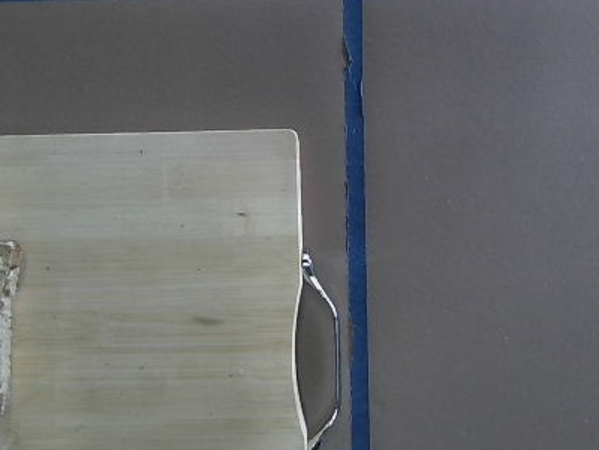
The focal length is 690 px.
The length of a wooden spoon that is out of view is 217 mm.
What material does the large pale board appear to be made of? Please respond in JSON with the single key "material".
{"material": "wood"}
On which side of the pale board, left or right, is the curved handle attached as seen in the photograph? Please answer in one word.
Right
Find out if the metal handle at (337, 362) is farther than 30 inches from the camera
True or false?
false
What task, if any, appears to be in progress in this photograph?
No clear task is visible
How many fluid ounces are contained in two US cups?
Two US cups contain 16 US fluid ounces.
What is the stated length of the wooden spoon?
217 mm
